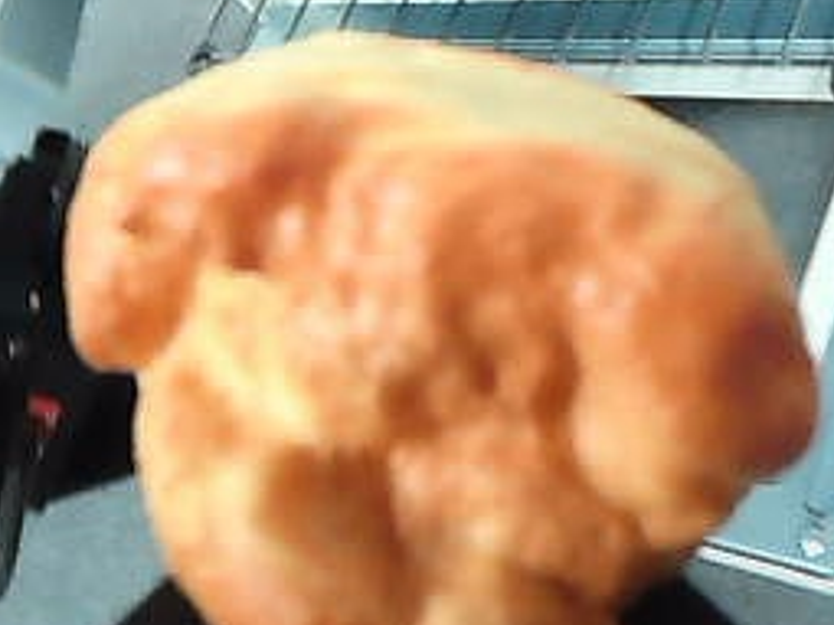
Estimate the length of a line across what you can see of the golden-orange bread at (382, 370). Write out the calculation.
True size ≈ 4.4 cm
Edges: (83, 178), (680, 562)
Size in the image = √((680 - 83)² + (562 - 178)²) = 710 px
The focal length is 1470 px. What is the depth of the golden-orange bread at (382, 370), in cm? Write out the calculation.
Depth = focal length · true size / size in the image = 1470 · 4.4 / 710 = 9.1 cm
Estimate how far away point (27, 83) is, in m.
0.351
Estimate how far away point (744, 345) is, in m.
0.085
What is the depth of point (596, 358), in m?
0.085
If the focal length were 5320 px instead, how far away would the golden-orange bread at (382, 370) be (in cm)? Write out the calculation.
Depth = focal length · true size / size in the image = 5320 · 4.4 / 710 = 33.0 cm
